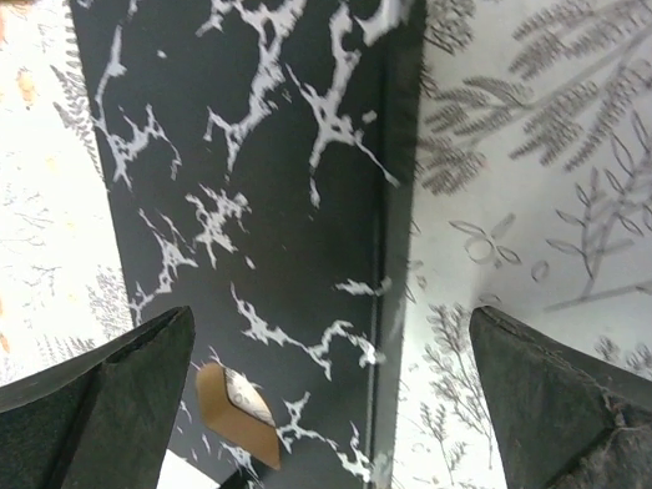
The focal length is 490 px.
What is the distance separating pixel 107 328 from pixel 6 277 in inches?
5.44

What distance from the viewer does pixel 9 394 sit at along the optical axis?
8.3cm

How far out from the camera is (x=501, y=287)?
0.143 m

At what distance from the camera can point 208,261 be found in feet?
0.622

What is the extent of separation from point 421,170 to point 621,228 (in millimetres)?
55

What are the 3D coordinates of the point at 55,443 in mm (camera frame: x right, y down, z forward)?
(-43, 32, 78)

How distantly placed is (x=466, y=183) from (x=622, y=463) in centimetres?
8.5

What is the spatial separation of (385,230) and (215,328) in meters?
0.099

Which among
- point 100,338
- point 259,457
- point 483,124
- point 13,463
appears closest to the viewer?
point 13,463

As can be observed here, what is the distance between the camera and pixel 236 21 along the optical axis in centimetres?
14.3

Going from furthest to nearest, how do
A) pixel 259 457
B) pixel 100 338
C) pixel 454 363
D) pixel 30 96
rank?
pixel 100 338
pixel 30 96
pixel 259 457
pixel 454 363

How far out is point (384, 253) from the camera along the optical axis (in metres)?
0.141

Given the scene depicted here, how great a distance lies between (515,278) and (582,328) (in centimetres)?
2.2

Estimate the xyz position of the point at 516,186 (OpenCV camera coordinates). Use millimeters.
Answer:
(52, -16, 131)

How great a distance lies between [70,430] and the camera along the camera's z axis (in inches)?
3.23

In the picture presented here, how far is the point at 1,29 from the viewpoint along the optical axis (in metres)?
0.260

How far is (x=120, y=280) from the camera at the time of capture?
277 millimetres

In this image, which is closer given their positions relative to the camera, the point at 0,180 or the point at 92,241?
the point at 92,241

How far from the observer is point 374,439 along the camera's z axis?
0.561 ft

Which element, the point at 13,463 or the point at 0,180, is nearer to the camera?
the point at 13,463

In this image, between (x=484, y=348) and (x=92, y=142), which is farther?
(x=92, y=142)

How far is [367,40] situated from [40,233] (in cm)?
28.1

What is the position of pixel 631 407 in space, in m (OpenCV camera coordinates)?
(0.047, 0.025, 0.072)
